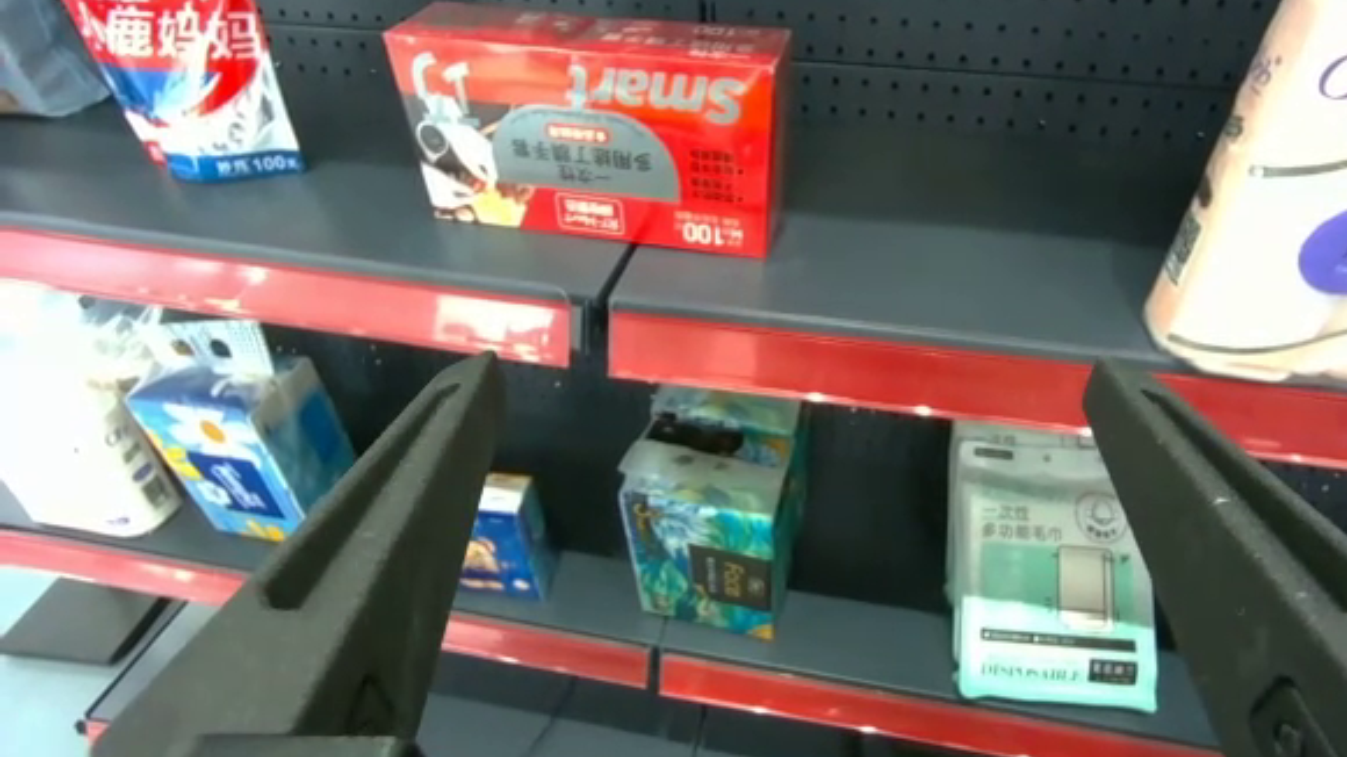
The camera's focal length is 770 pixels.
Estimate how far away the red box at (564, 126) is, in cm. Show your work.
True size: about 22.9 cm
Edges: (410, 114), (780, 144)
Size in pixels = sqrt((780 - 410)^2 + (144 - 114)^2) = 371 px
Distance from the camera = focal length * true size / size in pixels = 770 * 22.9 / 371 = 47.5 cm
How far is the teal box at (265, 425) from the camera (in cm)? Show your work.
True size: about 16.0 cm
Edges: (181, 483), (322, 386)
Size in pixels = sqrt((322 - 181)^2 + (483 - 386)^2) = 171 px
Distance from the camera = focal length * true size / size in pixels = 770 * 16.0 / 171 = 72.0 cm
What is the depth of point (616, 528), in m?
0.789
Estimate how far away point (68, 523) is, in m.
0.768
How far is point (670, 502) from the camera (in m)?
0.611
